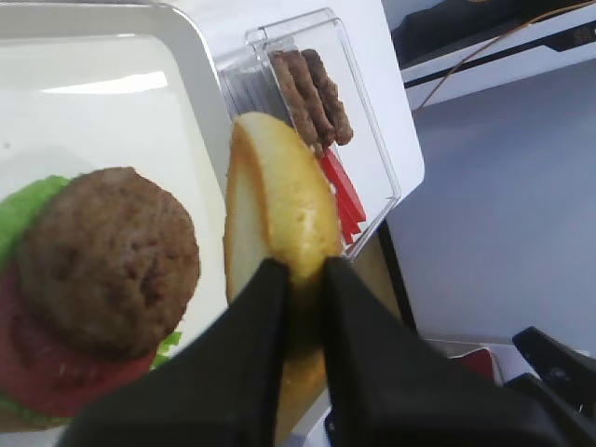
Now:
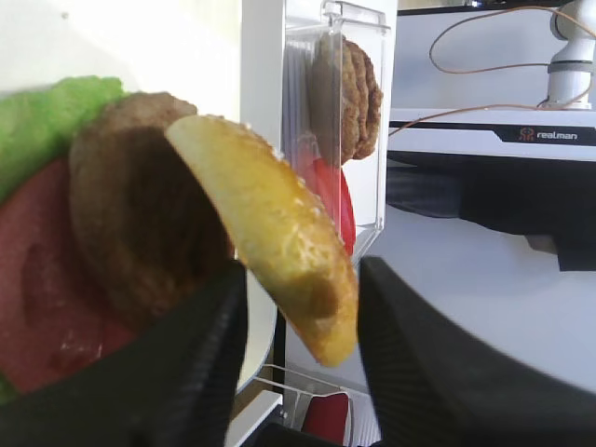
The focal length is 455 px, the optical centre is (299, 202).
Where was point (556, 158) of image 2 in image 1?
out of view
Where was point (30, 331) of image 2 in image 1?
[29, 372]
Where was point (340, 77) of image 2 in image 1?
[279, 90]
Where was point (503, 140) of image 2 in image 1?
[558, 50]
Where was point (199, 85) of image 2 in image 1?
[152, 145]
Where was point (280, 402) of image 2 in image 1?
hidden
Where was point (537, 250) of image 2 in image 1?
out of view
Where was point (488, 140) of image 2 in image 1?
[542, 55]
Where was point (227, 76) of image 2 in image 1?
[179, 127]
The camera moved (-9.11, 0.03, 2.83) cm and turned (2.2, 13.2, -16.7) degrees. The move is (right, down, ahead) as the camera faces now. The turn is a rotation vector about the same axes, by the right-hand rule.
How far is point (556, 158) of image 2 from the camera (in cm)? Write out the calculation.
Match in image 1: out of view, so can't triangulate
Depth ≈ 98.5 cm
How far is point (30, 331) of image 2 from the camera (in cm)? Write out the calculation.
Match in image 1: (29, 372)
Lens distortion: small
Corrected for the turn = (29, 372) rotated by (-2.2, -13.2, 16.7) degrees = (-196, 308)
Disparity in x = -196 - 30 = -226 px
Pixels from centre = -196 - 299 = -495 px
Depth = (focal length · move right - pixels from centre · move ahead) / disparity = (455 · (-9.11) - (-495) · 2.83) / (-226) = (-4145.05 - (-1400.85)) / (-226) = -2744.2 / (-226) = 12.1 cm
